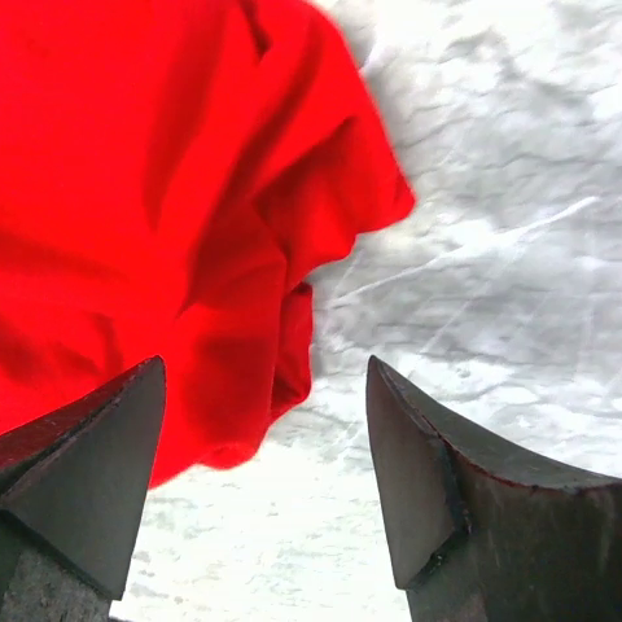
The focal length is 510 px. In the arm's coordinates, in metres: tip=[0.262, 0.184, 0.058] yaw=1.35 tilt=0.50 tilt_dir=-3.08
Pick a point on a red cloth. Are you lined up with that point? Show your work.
Red cloth: at (103, 184)
Going straight down, the gripper lands at: (279, 330)
Gap right in the picture ≈ -0.060 m
Gap up in the picture ≈ 0.048 m
Picture right, in the arm's axes = (cos(yaw), sin(yaw)) = (cos(1.35), sin(1.35)) = (0.219, 0.976)
Picture up, in the arm's axes = (-sin(yaw), cos(yaw)) = (-0.976, 0.219)
Move = gap right * picture right + gap up * picture up = -0.060 * (0.219, 0.976) + 0.048 * (-0.976, 0.219) = (-0.060, -0.048) m
Target = tip + move = (0.262, 0.184) + (-0.060, -0.048) = (0.202, 0.136) m
Length of the move = sqrt((-0.060)^2 + (-0.048)^2) = 0.077 m
Lined up (within 0.02 m)? 0.077 >= 0.02, so no
